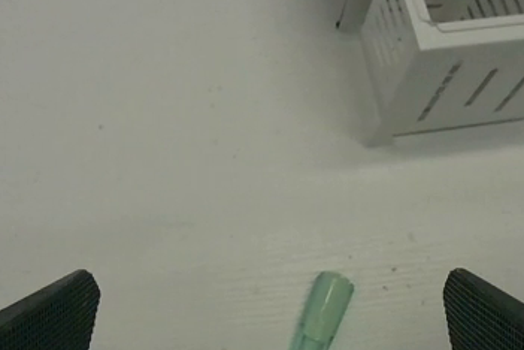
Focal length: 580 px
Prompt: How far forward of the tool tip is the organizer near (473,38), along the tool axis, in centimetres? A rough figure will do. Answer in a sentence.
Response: Moving straight along its axis, the tool tip reaches the level of the organizer near (473,38) after 22 centimetres.

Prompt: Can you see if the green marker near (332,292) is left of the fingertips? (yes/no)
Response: No

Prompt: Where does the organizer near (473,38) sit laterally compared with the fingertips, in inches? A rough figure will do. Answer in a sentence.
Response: Measured left/right from the fingertips, the organizer near (473,38) sits 4 inches to the right.

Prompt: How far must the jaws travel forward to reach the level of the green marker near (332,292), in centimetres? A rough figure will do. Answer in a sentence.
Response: Projected onto the approach axis, the distance from the fingertips to the green marker near (332,292) comes to 15 centimetres.

